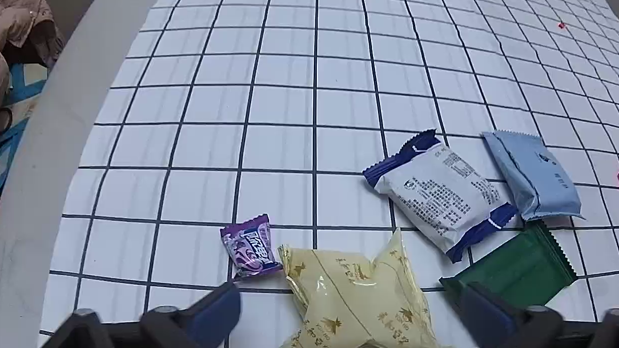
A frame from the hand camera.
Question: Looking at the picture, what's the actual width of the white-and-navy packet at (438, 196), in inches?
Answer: 3.1 in

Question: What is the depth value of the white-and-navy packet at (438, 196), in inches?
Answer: 8.8 in

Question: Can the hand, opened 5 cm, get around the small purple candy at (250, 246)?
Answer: yes

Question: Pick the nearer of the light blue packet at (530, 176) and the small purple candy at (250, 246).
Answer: the small purple candy

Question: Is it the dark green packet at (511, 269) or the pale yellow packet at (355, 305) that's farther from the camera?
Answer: the dark green packet

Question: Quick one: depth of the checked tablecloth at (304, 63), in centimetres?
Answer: 29.1 cm

